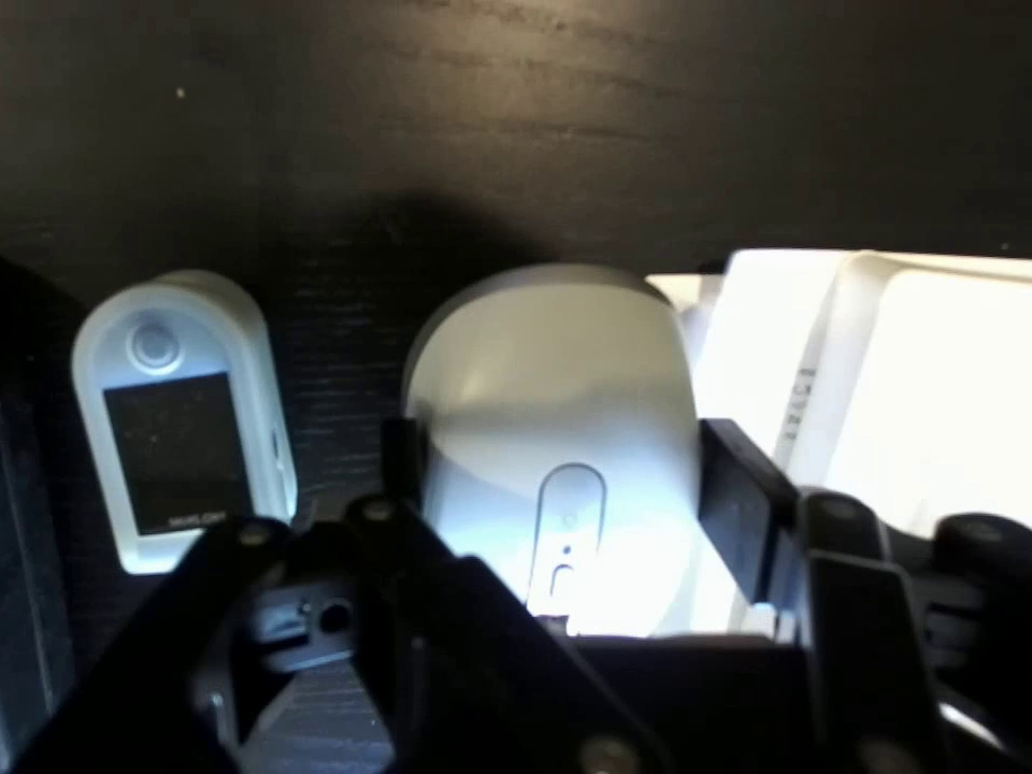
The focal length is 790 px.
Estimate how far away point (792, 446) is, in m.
0.193
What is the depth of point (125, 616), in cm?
20.6
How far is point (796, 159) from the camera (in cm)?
18.2
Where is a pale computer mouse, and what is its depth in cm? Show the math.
Location: (549, 404)
Endpoints: (552, 264), (552, 617)
Span in the image = 617 - 264 = 353 px
True span ≈ 7.4 cm
Distance = focal length × true span / span in the image = 790 × 7.4 / 353 = 16.6 cm
